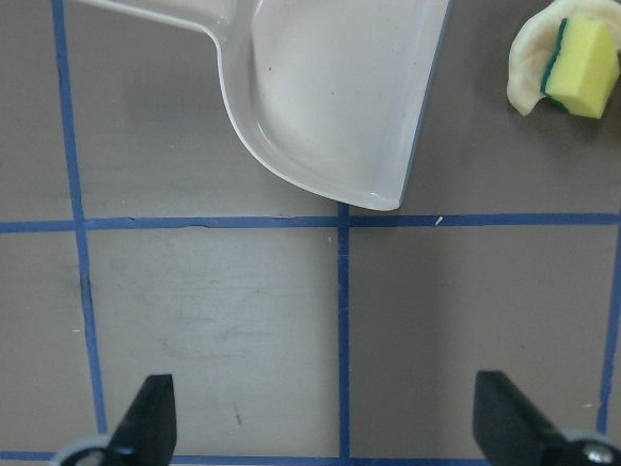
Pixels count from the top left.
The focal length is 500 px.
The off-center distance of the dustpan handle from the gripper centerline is 0.077 m left.
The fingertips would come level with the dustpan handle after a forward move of 0.257 m.
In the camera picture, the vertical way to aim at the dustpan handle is up.
